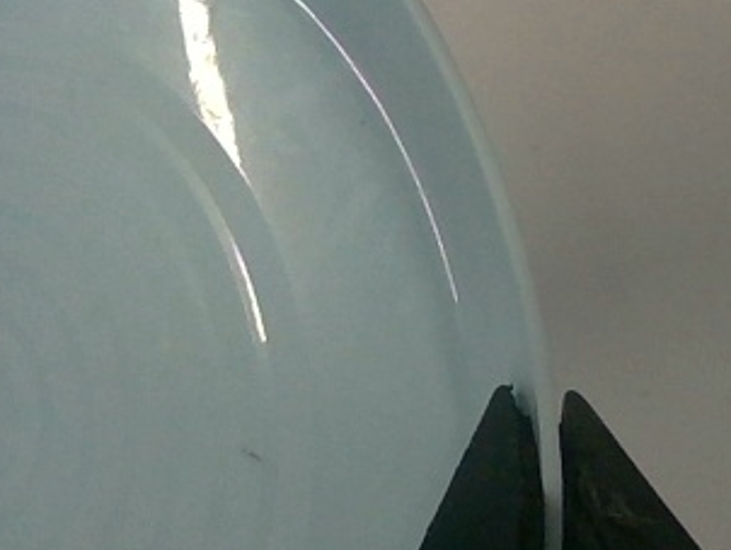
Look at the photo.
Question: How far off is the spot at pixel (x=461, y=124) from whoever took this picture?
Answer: 0.105m.

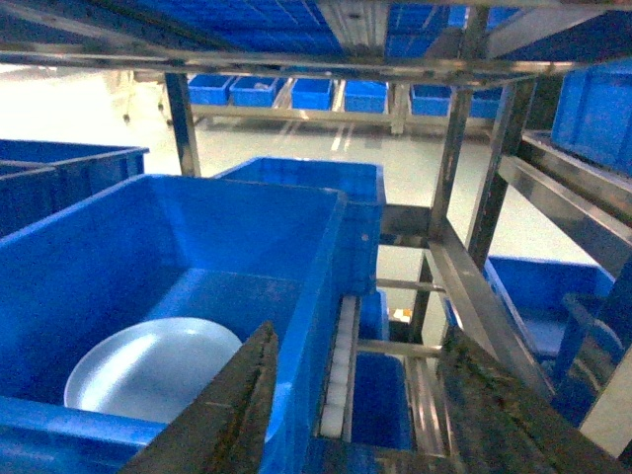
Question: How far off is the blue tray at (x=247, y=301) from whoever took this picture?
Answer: 0.604m.

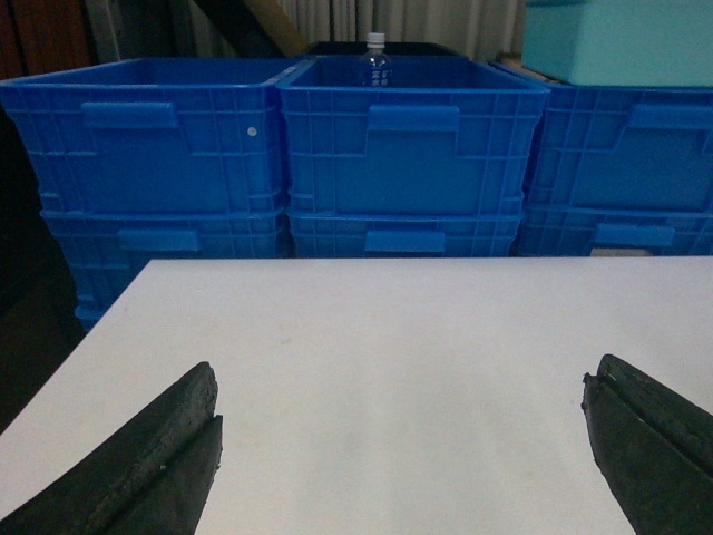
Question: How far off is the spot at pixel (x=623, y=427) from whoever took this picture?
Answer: 0.091m.

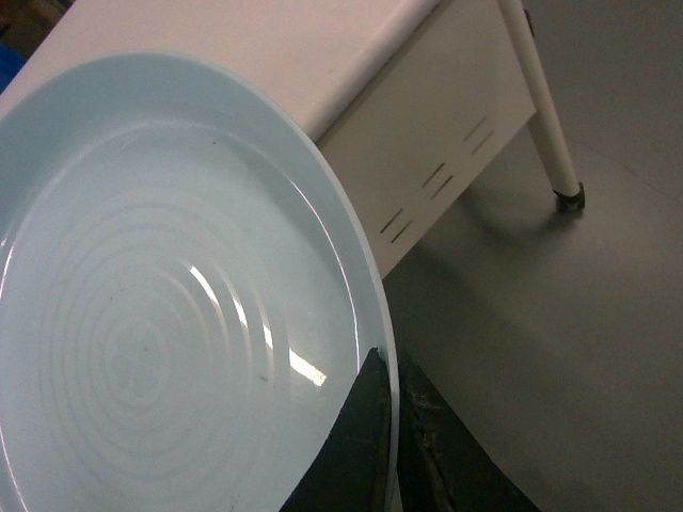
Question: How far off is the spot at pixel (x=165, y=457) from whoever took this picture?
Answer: 0.126m.

